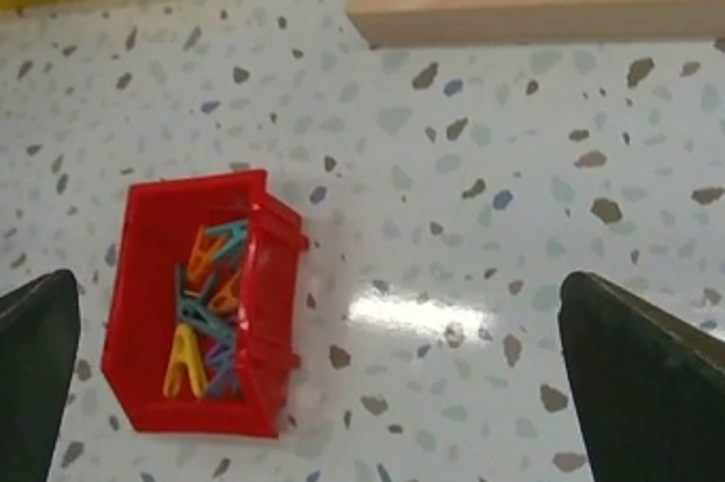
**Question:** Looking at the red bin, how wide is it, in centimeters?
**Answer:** 13.0 centimetres

